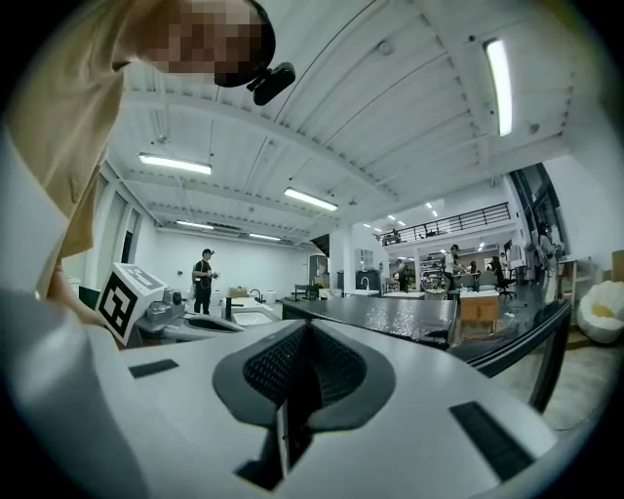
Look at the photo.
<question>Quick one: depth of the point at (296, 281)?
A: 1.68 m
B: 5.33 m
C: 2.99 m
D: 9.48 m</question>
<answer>B: 5.33 m</answer>
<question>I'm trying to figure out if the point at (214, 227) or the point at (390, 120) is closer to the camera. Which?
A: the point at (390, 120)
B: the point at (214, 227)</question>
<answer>A: the point at (390, 120)</answer>
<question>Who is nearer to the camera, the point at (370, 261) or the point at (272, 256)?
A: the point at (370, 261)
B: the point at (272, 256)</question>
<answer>A: the point at (370, 261)</answer>
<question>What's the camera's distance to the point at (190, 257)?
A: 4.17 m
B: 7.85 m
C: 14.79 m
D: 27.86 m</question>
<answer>A: 4.17 m</answer>
